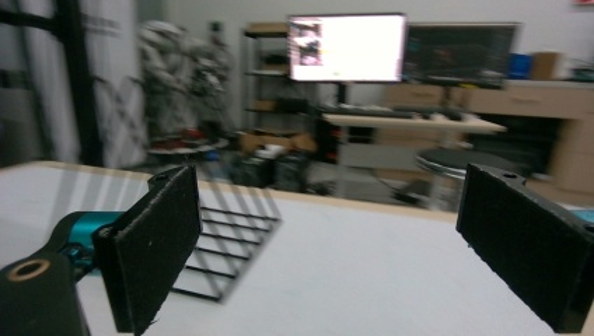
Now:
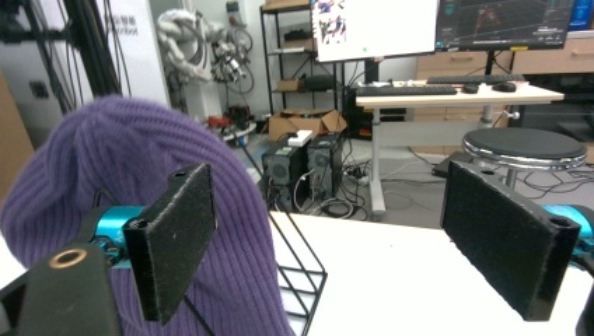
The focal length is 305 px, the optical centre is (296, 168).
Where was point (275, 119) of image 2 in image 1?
[248, 135]
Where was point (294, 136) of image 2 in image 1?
[266, 149]
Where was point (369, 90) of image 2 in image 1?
[339, 110]
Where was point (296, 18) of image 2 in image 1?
[277, 44]
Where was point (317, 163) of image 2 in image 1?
[285, 176]
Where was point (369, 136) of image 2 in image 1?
[334, 159]
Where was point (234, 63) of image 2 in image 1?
[213, 79]
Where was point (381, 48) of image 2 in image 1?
[352, 73]
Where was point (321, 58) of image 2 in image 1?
[296, 77]
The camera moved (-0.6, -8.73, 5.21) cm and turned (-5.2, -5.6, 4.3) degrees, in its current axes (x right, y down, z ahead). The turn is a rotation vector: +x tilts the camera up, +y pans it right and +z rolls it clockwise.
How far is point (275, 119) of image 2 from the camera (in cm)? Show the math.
Same point in image 1: (248, 135)
Lens distortion: small
With the camera's turn undone = (248, 135) rotated by (5.2, 5.6, -4.3) degrees = (274, 110)
Shift in y = 110 - 119 = -9 px, too small to triangulate
Depth by eye ~ 267.1 cm
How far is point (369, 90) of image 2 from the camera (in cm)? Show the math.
Same point in image 1: (339, 110)
Lens distortion: small
With the camera's turn undone = (339, 110) rotated by (5.2, 5.6, -4.3) degrees = (365, 75)
Shift in y = 75 - 90 = -15 px
Pixels from centre = 75 - 168 = -93 px
Depth = (focal length * move down - pixels from centre * move ahead) / shift = (305 * (-8.73) - (-93) * 5.21) / (-15) = (-2662.65 - (-484.53)) / (-15) = -2178.12 / (-15) = 145.2 cm
